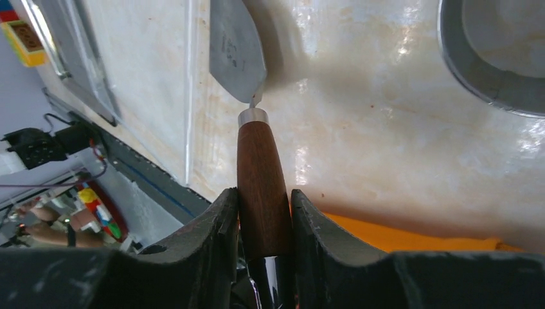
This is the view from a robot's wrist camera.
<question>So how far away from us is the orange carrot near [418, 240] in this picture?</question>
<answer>About 17.3cm</answer>
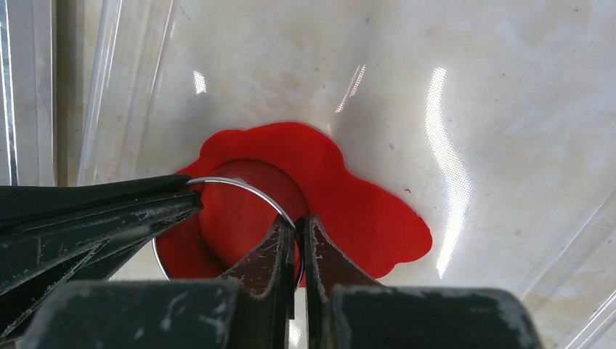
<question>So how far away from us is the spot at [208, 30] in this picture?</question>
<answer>About 14.5cm</answer>
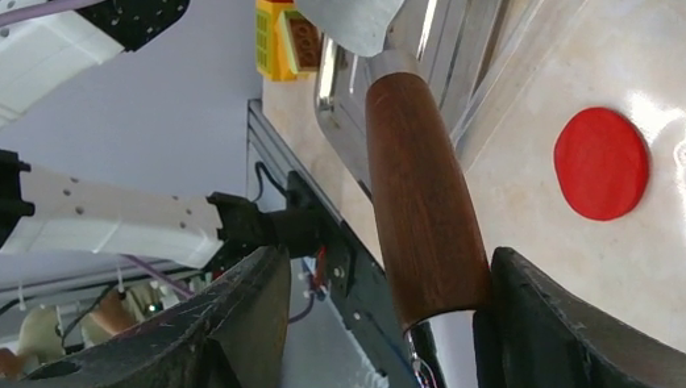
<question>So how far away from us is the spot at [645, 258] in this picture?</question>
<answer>About 29.3cm</answer>
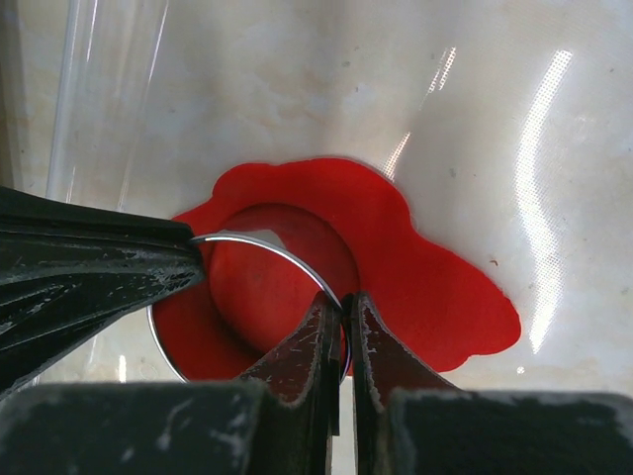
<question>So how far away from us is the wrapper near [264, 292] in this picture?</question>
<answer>About 16.7cm</answer>
